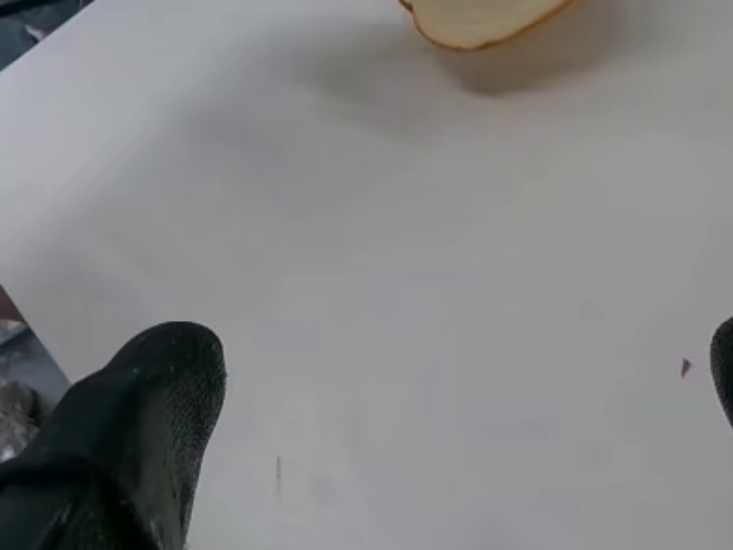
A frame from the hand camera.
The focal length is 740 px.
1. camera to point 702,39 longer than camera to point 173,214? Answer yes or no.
no
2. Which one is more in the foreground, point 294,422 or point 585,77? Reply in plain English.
Closer: point 294,422
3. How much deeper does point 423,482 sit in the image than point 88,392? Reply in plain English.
Roughly 0.17 m farther from the camera.
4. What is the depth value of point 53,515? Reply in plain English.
I'd say 0.06 m.
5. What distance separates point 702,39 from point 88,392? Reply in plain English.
They're about 0.34 m apart.
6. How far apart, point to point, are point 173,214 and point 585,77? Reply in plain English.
roughly 0.22 m
